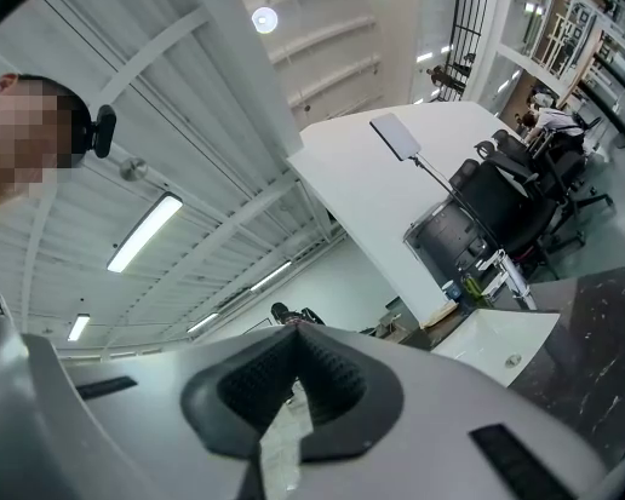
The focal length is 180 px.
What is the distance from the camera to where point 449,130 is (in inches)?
88.53

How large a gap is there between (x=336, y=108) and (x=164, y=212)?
6357 millimetres

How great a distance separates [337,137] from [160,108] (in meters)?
2.349

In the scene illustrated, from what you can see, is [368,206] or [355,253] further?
[355,253]

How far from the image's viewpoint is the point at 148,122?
87.4 cm

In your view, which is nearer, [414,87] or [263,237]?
[263,237]

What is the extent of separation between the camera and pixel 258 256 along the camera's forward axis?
3956 millimetres

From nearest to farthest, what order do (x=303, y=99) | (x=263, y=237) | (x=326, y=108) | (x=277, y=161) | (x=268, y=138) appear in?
(x=268, y=138), (x=277, y=161), (x=263, y=237), (x=303, y=99), (x=326, y=108)

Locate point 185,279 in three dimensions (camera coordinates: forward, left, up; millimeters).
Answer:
(2877, 2289, -571)

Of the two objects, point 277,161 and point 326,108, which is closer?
point 277,161

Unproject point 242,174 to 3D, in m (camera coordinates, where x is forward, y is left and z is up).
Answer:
(1.942, 0.815, 0.883)

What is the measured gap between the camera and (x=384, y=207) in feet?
6.011

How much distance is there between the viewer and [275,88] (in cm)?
109.5

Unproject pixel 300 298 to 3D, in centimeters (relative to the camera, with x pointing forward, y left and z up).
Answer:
(431.4, 26.5, -116.3)

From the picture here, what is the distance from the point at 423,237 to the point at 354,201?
2.354ft

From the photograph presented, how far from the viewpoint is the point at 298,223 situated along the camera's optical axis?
12.405ft

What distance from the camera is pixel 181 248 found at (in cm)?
226.4

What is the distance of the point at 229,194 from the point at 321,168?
1.188 metres

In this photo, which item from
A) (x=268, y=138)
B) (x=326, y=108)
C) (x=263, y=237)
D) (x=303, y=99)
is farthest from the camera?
(x=326, y=108)

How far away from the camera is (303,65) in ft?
11.511

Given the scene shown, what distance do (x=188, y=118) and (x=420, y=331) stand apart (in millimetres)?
2199

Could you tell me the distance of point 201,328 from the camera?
12.408 feet

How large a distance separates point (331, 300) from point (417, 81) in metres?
7.862
